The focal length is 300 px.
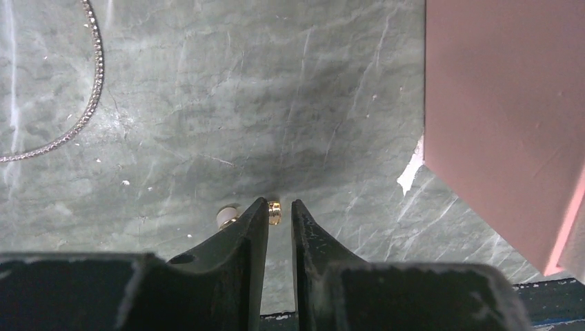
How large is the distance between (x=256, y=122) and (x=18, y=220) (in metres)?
0.12

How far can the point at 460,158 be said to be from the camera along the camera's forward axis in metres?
0.13

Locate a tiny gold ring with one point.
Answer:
(275, 212)

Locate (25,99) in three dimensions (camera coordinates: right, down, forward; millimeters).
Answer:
(-105, -27, 116)

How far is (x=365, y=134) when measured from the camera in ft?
0.49

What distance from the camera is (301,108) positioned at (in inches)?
5.42

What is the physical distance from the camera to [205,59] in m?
0.12

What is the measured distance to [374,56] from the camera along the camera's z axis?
131 millimetres

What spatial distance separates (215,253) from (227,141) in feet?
0.23

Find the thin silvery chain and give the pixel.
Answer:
(98, 67)

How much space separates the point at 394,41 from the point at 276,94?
2.22 inches

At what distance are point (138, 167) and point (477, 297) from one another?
0.465 feet

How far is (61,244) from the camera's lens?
154mm

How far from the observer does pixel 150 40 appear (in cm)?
11.3

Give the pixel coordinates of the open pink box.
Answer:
[497, 116]

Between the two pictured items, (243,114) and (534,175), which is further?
(243,114)

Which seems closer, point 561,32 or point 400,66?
point 561,32

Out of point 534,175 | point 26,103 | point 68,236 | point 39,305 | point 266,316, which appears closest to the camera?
point 39,305

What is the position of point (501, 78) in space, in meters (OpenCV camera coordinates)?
(0.067, -0.029, 0.094)

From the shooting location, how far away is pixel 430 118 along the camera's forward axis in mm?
146
